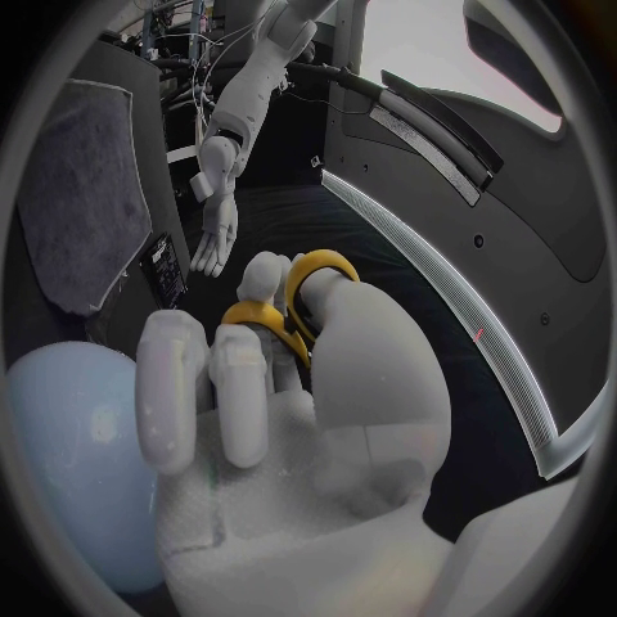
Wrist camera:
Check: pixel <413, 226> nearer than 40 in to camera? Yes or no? no
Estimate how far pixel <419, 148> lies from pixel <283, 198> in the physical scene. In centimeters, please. 202.0
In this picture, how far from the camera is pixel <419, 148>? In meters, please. 0.314
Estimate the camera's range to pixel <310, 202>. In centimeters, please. 208.4
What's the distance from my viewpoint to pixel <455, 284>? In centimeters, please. 105.8
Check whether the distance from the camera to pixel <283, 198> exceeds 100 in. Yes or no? no
